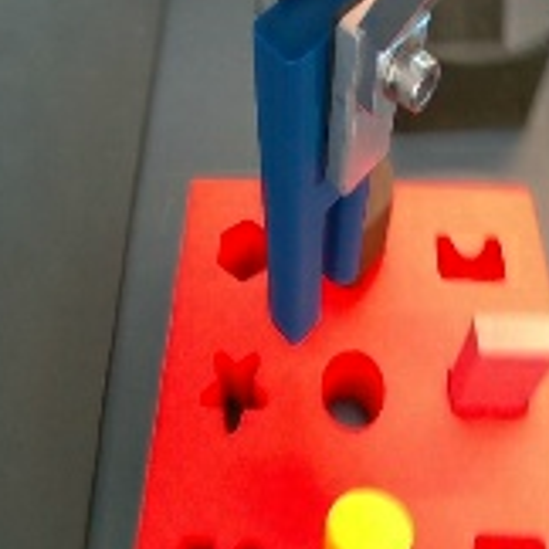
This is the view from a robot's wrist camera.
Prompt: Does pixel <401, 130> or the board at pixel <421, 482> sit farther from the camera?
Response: Pixel <401, 130>.

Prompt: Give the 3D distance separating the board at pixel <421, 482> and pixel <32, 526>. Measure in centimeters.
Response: ~20.9 cm.

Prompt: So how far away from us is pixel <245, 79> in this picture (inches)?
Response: ~18.8 in.

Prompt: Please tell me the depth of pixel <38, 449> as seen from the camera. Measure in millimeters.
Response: ~309 mm.

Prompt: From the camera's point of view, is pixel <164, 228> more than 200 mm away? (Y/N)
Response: Y.

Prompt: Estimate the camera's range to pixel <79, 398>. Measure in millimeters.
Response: ~337 mm.

